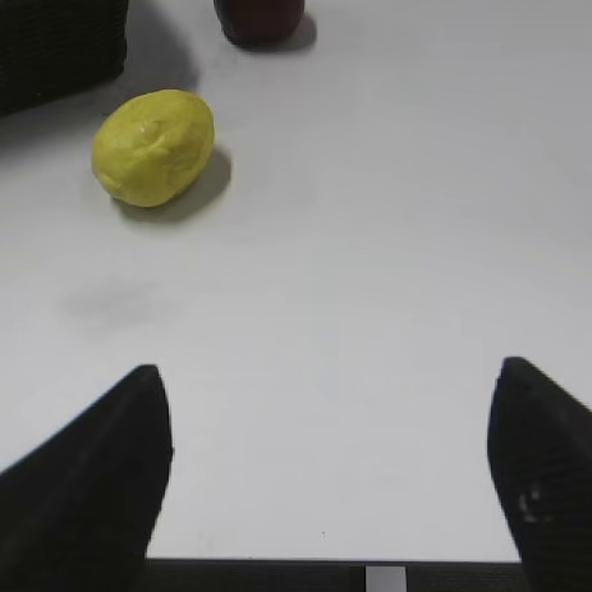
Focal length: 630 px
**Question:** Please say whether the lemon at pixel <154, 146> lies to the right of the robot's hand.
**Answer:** no

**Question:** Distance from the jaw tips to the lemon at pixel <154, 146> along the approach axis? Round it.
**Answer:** about 31 centimeters

